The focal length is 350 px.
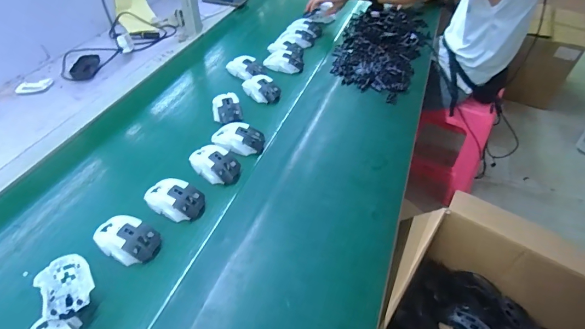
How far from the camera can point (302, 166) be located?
0.728 metres

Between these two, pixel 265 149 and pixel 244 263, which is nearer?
pixel 244 263

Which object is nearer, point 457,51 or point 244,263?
point 244,263

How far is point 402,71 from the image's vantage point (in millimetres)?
967

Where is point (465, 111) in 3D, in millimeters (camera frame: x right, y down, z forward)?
(643, -198, 1293)

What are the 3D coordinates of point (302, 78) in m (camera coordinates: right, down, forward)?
(0.027, -0.243, 0.974)

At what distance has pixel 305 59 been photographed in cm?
102.6

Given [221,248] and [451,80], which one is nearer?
[221,248]

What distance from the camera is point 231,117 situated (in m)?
0.805

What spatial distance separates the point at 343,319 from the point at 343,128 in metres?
0.444

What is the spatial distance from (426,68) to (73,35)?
3.298 ft

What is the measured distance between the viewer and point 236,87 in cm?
96.3

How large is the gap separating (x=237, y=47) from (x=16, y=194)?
2.355 feet

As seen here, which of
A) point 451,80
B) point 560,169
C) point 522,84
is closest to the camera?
point 451,80

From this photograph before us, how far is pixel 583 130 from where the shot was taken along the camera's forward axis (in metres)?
1.894

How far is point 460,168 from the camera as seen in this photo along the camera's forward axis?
1.380 m

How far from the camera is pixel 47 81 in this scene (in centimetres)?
88.6

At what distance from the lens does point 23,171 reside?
0.682 m

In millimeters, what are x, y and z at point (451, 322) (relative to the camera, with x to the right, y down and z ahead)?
(322, 320, 713)

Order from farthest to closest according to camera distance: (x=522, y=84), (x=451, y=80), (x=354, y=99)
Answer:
(x=522, y=84) > (x=451, y=80) > (x=354, y=99)

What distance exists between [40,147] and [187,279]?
44.9 cm

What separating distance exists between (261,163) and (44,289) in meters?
0.408

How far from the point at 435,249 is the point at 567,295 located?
230mm
